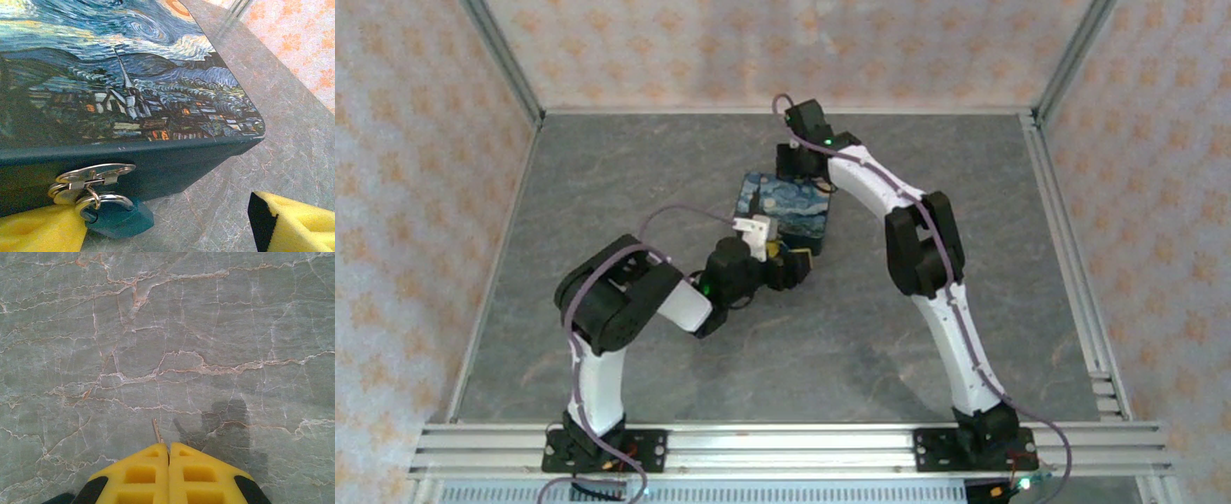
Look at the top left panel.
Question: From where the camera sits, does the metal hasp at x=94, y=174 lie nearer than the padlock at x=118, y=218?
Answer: yes

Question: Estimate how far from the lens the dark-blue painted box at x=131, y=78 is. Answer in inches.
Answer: 3.1 inches

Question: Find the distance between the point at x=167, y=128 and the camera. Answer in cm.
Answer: 7.2 centimetres

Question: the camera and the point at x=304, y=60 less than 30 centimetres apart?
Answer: no

